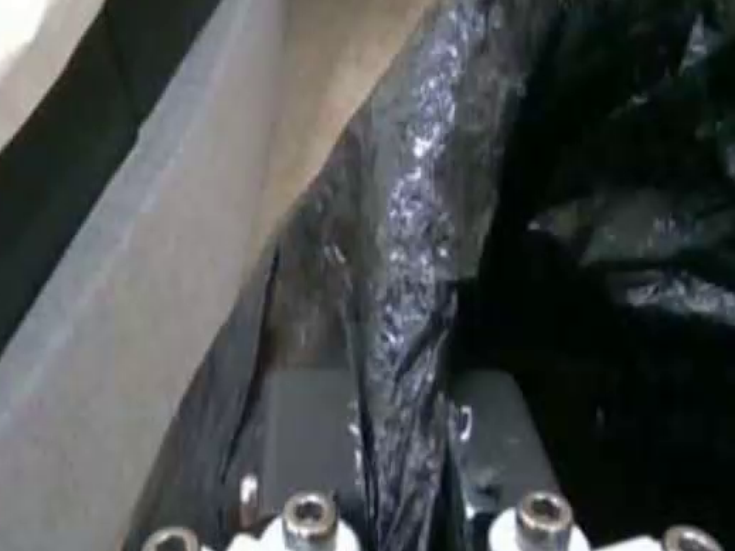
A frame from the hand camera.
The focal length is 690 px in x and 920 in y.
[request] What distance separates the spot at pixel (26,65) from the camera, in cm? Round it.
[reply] About 38 centimeters
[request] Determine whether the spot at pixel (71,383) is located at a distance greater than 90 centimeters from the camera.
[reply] No
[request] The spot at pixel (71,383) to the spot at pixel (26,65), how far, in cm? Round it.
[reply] About 18 centimeters
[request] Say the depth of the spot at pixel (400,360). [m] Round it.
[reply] About 0.10 meters
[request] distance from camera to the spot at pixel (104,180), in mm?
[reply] About 544 millimeters
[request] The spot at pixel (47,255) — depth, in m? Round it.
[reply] About 0.48 meters
